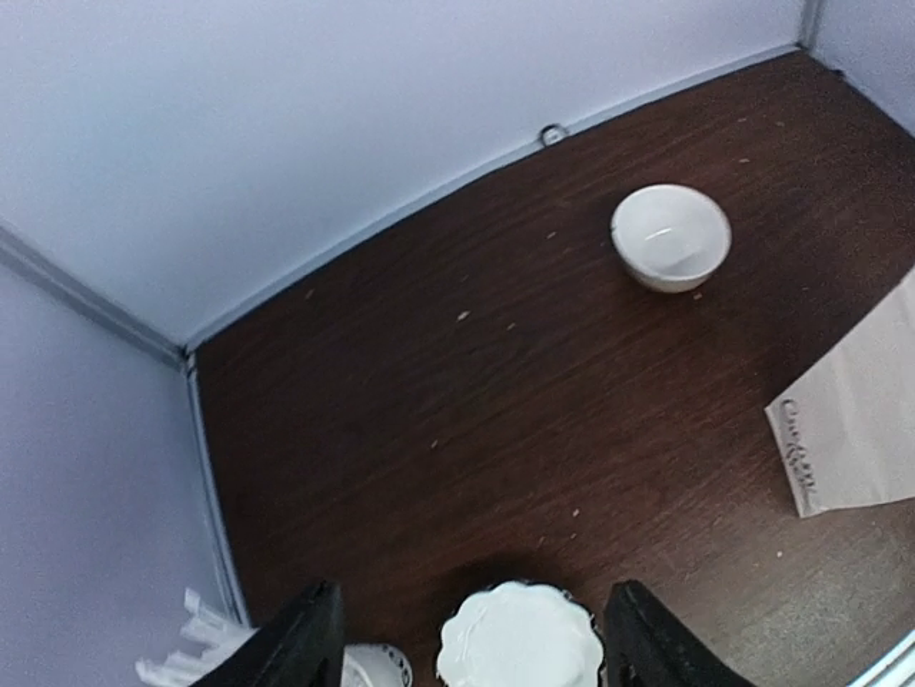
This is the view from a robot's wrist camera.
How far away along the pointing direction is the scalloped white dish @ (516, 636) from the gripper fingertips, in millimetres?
173 millimetres
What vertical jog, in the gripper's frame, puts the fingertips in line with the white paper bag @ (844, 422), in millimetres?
down 62 millimetres
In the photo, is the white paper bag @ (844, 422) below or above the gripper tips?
above
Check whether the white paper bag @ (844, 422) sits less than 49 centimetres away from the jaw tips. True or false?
true
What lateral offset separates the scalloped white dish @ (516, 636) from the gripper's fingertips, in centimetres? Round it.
right 4 centimetres
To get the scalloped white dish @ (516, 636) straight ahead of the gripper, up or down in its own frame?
down
